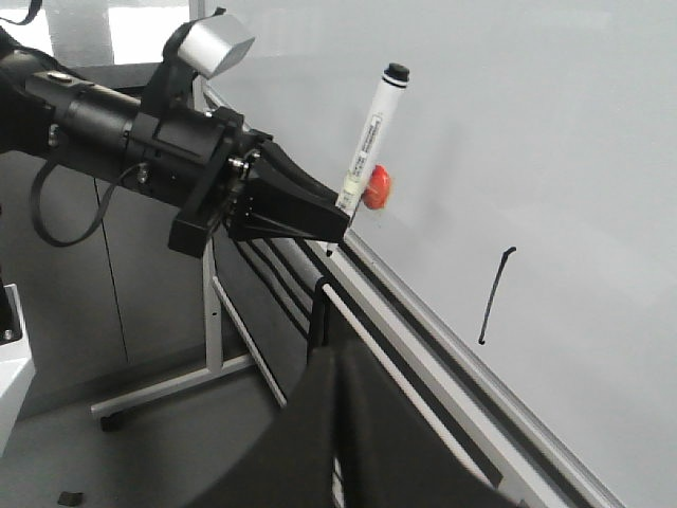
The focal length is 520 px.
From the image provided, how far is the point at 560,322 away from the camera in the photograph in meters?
0.333

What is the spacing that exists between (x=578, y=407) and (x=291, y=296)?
0.438 meters

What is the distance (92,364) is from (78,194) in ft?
1.474

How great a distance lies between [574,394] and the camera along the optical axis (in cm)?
33.6

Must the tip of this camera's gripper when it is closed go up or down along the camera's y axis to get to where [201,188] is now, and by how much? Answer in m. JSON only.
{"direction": "up", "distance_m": 0.061}

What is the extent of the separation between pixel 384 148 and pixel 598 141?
0.202 m

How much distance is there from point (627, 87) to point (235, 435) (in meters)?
1.183

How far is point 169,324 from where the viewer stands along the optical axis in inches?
47.41

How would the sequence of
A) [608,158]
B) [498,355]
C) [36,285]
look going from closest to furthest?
[608,158], [498,355], [36,285]

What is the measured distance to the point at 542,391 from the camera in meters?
0.360

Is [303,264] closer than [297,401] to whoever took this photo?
No

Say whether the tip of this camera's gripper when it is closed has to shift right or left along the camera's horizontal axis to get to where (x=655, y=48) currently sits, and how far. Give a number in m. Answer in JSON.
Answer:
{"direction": "right", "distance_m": 0.150}

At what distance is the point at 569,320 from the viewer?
32.6 centimetres

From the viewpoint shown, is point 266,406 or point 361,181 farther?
point 266,406

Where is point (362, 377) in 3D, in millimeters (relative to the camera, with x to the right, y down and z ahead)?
(4, 24, 94)

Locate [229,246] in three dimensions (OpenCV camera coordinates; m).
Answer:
(-0.205, 0.005, 0.937)

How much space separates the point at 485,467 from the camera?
43.7 cm

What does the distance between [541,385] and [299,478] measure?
0.334 metres

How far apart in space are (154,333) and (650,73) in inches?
45.30

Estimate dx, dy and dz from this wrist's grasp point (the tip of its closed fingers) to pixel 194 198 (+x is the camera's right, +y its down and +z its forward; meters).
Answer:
(-0.079, -0.056, 0.158)

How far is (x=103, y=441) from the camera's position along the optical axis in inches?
46.94

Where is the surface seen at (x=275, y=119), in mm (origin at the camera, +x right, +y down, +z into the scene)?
(-83, -154, 645)

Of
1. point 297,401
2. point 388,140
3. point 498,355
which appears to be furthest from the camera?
point 388,140

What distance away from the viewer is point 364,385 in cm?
9.1

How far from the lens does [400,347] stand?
492mm

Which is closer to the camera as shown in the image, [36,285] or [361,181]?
[361,181]

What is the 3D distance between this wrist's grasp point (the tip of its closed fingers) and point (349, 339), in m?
0.508
